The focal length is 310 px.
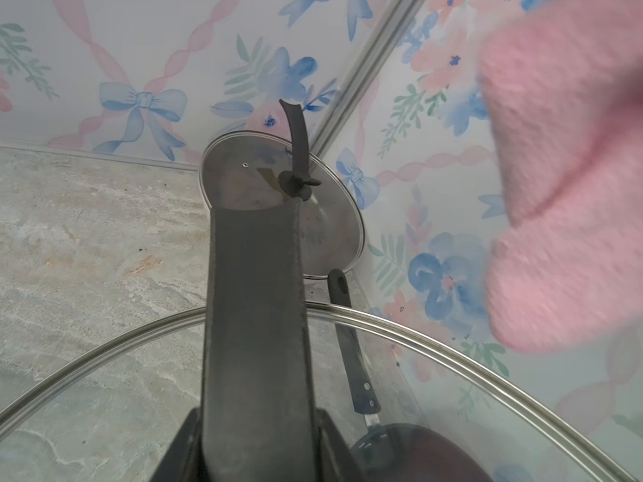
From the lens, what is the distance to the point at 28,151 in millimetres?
405

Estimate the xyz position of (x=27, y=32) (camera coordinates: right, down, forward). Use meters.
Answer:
(-0.399, -0.266, 0.362)

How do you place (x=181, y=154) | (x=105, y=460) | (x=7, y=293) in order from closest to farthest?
(x=105, y=460), (x=7, y=293), (x=181, y=154)

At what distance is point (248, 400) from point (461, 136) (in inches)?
21.47

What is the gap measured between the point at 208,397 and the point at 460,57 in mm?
603

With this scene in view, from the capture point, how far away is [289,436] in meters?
0.079

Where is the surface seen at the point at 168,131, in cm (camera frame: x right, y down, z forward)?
(-30.0, -19.9, 56.5)

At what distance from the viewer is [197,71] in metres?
0.510

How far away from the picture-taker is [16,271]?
1.026 ft

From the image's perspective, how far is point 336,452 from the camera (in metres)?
0.077

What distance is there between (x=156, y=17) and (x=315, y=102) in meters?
0.340

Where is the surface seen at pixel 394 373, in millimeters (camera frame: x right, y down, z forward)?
(117, 211, 555)

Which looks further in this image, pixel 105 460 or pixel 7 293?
pixel 7 293

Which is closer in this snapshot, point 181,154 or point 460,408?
point 460,408

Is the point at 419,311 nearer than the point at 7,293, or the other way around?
the point at 7,293

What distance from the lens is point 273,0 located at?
19.23 inches

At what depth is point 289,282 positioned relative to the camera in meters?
0.105

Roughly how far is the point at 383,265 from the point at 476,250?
0.547 feet

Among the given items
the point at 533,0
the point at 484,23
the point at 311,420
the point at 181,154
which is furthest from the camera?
the point at 181,154

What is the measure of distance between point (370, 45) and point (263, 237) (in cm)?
62.6

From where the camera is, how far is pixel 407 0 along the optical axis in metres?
0.584

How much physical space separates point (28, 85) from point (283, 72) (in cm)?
41.8

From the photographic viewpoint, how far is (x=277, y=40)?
1.770 feet
